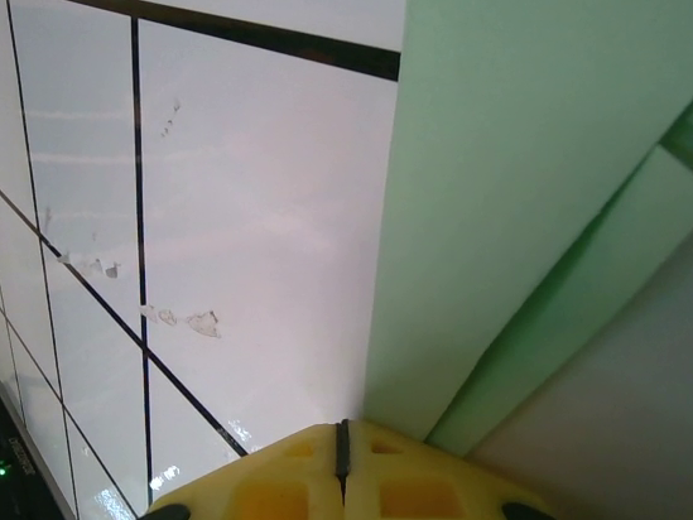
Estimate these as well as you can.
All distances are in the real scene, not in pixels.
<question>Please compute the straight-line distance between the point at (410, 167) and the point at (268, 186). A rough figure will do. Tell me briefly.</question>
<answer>roughly 36 mm</answer>
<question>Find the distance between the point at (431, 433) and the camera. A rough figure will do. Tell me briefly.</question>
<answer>81 mm or so.</answer>
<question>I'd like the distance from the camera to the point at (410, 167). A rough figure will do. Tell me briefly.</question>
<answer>Looks like 71 mm.</answer>
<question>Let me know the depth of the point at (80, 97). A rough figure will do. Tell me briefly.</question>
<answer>152 mm or so.</answer>
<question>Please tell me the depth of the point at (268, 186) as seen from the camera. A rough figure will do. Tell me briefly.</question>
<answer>Looks like 98 mm.</answer>
